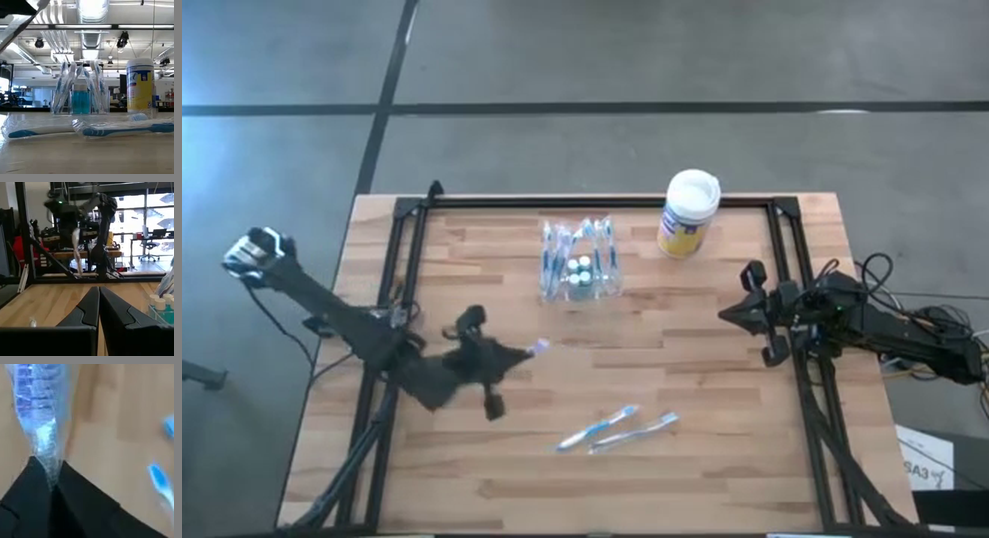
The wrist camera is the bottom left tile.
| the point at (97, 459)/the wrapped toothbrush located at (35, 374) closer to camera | The wrapped toothbrush located at (35, 374) |
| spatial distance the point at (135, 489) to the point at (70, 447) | 8.3 centimeters |
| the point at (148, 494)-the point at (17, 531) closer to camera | The point at (17, 531) |
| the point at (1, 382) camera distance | 48.5 centimeters |
